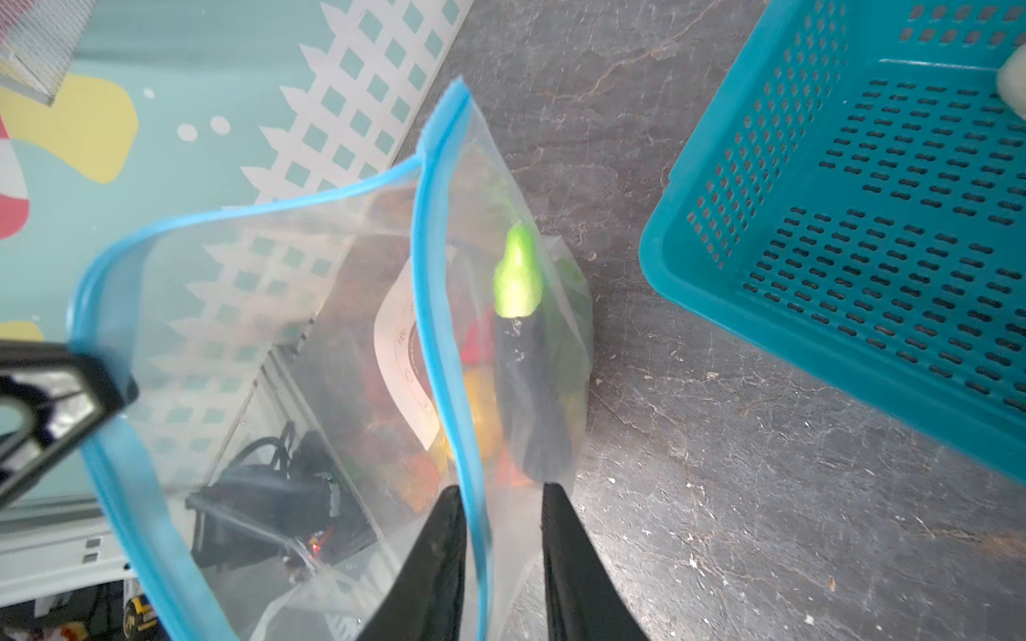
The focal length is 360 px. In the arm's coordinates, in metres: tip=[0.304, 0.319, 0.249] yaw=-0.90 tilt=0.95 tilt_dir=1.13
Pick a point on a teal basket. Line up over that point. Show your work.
Teal basket: pixel (835, 232)
Going straight down, the gripper lands at: (655, 467)
Offset right in the image ≈ 0.143 m
Offset up in the image ≈ 0.147 m
Image right, in the arm's axes = (cos(yaw), sin(yaw)) = (cos(-0.90), sin(-0.90)) = (0.622, -0.783)
Image up, in the arm's axes = (-sin(yaw), cos(yaw)) = (0.783, 0.622)
Move = offset right × image right + offset up × image up = 0.143 × (0.622, -0.783) + 0.147 × (0.783, 0.622) = (0.204, -0.021) m
New position = tip + move = (0.304, 0.319) + (0.204, -0.021) = (0.508, 0.298) m
Distance to move = √(0.204² + (-0.021)²) = 0.205 m
Lined up before the move (within 0.02 m)? 0.205 ≥ 0.02, so no
